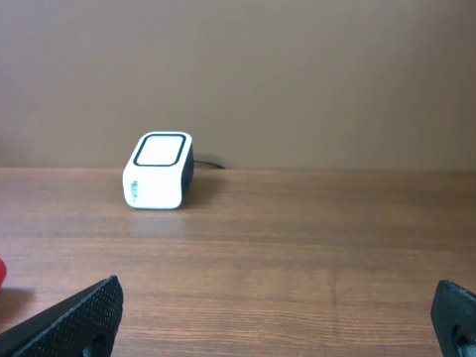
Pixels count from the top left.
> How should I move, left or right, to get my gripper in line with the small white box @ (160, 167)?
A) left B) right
A)
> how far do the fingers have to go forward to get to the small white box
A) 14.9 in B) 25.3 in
A)
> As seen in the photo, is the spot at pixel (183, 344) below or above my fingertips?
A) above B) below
B)
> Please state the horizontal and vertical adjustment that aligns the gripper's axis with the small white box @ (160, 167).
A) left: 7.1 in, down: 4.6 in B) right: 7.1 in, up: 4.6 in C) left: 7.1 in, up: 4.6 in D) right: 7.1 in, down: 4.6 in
A)
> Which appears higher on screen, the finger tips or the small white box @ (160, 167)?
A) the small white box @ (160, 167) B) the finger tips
A)
